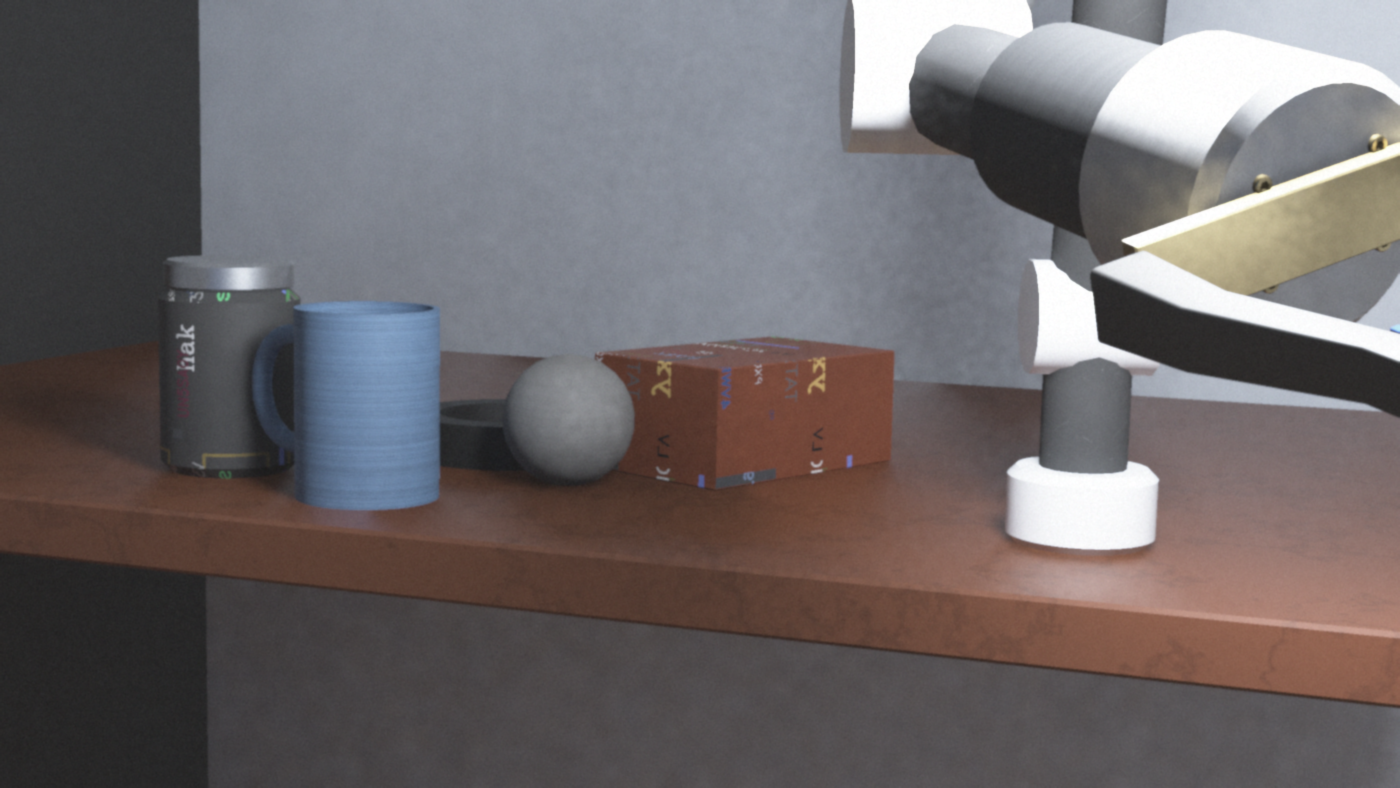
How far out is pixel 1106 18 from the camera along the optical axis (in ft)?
2.718

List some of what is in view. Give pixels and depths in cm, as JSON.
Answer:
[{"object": "jar", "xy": [219, 363], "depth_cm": 99.9}, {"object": "ball", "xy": [568, 420], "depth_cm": 97.7}]

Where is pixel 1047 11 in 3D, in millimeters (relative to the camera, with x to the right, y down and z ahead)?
(255, -280, 1432)

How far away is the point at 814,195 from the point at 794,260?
5.3cm

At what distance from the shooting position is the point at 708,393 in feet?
3.301

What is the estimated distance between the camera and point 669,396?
3.365 ft

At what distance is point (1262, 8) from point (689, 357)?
58.2cm

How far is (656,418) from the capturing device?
3.392 ft

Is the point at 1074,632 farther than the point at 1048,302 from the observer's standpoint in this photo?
No

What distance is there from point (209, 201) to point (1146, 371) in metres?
1.031

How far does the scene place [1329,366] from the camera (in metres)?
0.399

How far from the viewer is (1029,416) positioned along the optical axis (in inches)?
51.33

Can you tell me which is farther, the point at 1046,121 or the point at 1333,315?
the point at 1046,121

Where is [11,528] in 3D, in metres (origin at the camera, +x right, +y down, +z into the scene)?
(-0.337, 0.066, 0.958)

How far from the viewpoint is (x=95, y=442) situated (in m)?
1.116

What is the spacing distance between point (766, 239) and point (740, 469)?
529mm

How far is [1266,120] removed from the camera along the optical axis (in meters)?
0.460

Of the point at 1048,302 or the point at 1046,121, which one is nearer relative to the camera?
the point at 1046,121
